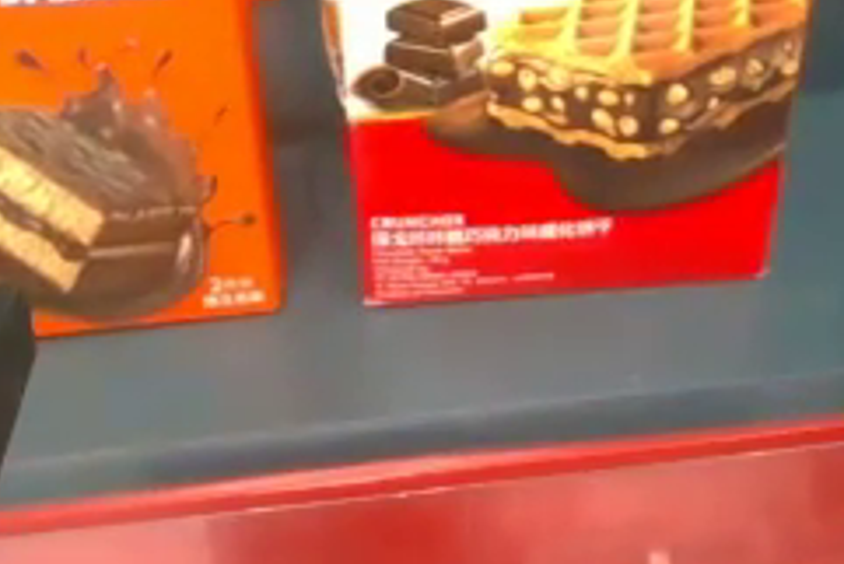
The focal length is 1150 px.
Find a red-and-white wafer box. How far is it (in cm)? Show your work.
Position in the image: (579, 19)
Endpoints: (327, 29), (807, 29)
Size in pixels = 807 - 327 = 480 px
Physical size ≈ 10.0 cm
Depth = focal length · physical size / size in pixels = 1150 · 10.0 / 480 = 24.0 cm
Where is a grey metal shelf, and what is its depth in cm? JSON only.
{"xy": [667, 544], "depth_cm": 25.0}
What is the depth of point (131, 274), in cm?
26.8
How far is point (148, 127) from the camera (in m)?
0.243
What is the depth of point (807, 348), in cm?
26.0
